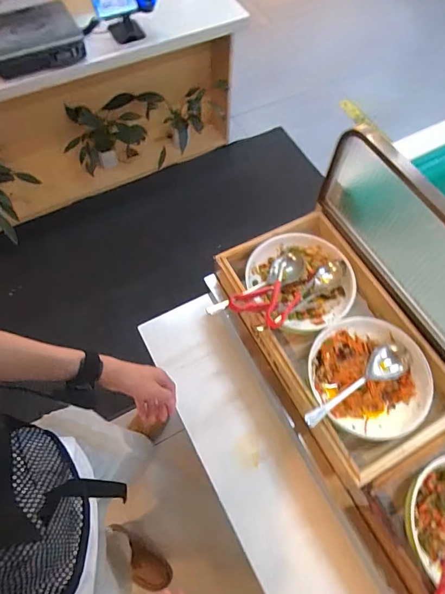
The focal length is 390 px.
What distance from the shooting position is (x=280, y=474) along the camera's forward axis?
0.885m

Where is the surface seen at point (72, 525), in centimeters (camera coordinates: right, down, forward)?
(-19.0, 29.1, 49.6)

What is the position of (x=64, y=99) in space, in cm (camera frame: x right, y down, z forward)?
(-90.1, -112.6, 221.9)

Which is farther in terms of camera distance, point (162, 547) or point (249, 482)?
point (162, 547)

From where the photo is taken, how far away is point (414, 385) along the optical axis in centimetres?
81.4

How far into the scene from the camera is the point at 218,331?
40.46 inches

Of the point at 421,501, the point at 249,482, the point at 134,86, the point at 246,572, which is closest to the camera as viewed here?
the point at 421,501

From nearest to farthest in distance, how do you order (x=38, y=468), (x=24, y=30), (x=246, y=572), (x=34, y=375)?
1. (x=38, y=468)
2. (x=34, y=375)
3. (x=246, y=572)
4. (x=24, y=30)

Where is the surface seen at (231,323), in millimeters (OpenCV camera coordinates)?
(23, 65, 943)

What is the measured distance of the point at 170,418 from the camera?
1.674 meters

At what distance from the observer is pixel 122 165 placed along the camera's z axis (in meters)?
2.424

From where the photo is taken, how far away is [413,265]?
1004 millimetres

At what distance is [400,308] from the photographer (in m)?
0.907

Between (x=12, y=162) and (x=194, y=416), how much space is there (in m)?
1.962

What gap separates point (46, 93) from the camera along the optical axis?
6.622 feet

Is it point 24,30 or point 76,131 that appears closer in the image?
point 24,30

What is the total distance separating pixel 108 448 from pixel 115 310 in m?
1.676

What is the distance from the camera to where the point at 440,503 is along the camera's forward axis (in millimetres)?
730

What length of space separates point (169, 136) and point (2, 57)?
3.132 feet

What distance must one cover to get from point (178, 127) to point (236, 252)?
1.675 metres

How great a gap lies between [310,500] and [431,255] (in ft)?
2.129

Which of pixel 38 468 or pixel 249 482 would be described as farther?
pixel 249 482

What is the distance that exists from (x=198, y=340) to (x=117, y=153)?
1727 mm
